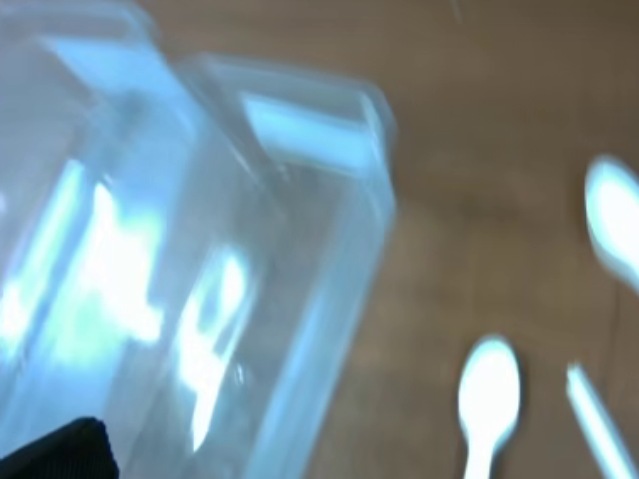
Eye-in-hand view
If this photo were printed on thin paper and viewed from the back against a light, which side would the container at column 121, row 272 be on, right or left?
right

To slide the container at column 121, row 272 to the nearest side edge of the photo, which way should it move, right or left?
left

